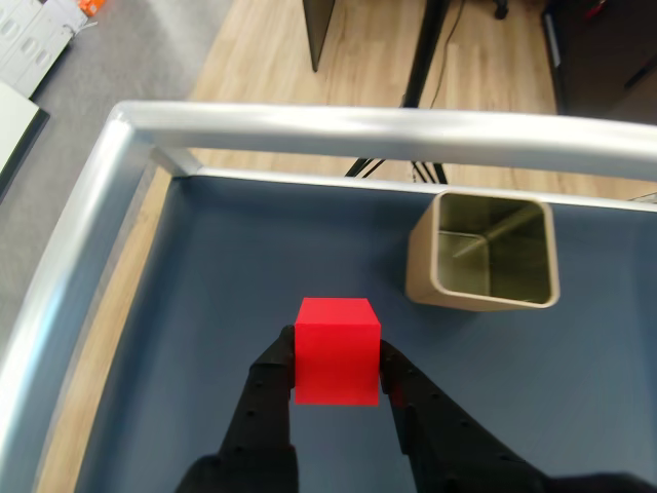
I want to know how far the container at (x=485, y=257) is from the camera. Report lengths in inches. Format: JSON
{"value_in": 10.7}
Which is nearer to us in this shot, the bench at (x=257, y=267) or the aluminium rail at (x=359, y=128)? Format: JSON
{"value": "aluminium rail"}
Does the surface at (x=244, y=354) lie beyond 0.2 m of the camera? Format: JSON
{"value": true}
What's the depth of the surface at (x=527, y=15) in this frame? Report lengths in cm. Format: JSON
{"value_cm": 124.1}
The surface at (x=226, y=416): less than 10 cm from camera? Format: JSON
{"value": false}
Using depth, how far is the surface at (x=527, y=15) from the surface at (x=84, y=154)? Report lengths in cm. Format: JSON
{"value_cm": 236.3}
